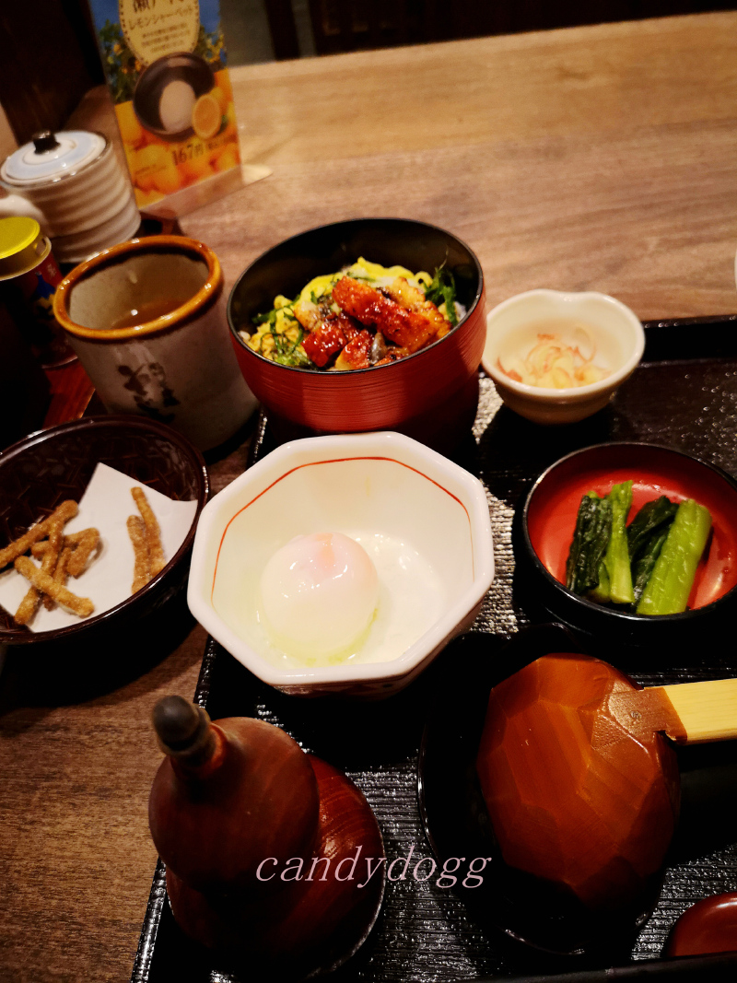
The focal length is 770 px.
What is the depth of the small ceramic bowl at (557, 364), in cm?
37.7
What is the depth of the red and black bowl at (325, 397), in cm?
39.0
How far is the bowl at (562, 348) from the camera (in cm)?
37.7
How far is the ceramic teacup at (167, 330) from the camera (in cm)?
39.6
